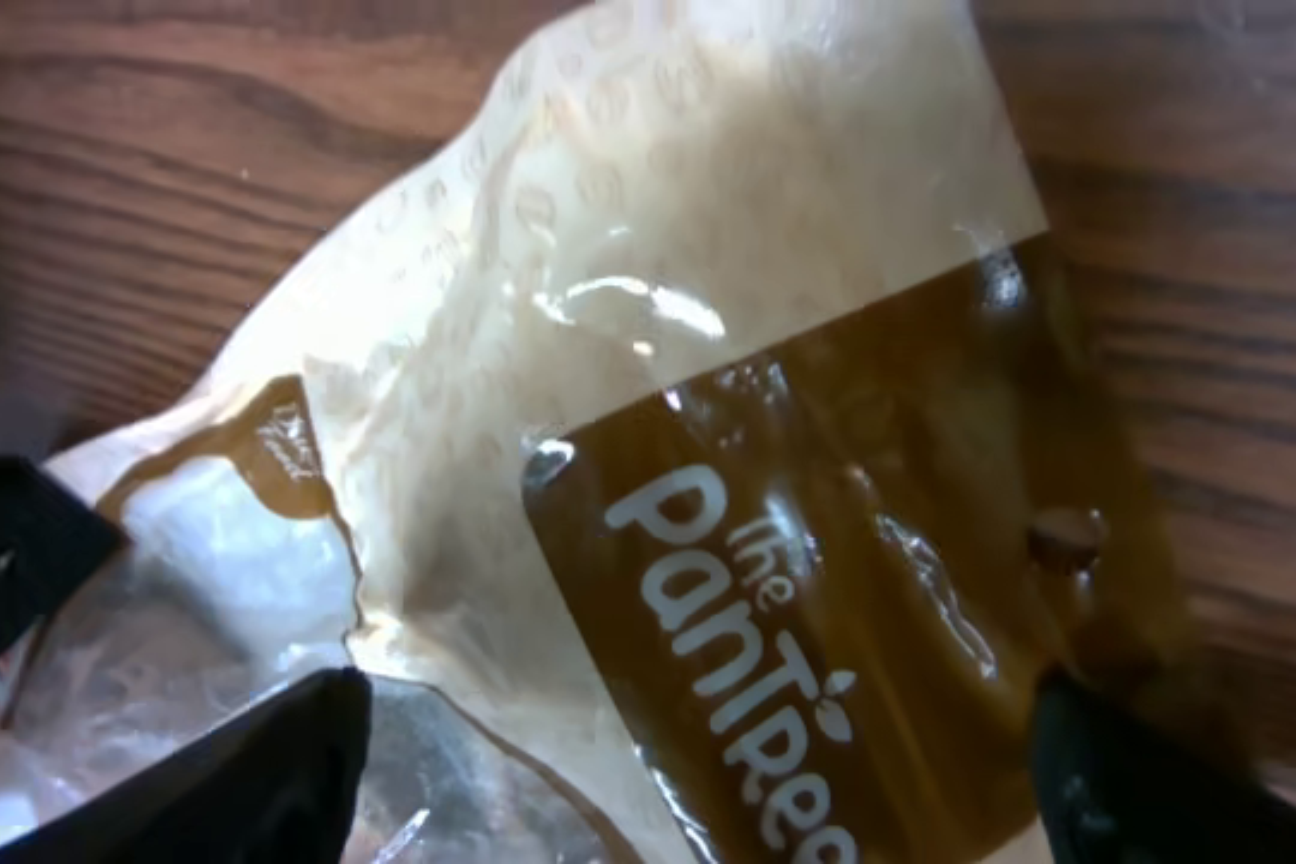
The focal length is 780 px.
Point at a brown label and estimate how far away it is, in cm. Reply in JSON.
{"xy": [783, 517], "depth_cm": 8.8}
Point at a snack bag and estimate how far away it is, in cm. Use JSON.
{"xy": [649, 433], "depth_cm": 8.9}
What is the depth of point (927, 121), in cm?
8.1
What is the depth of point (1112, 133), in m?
0.077
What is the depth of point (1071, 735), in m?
0.084
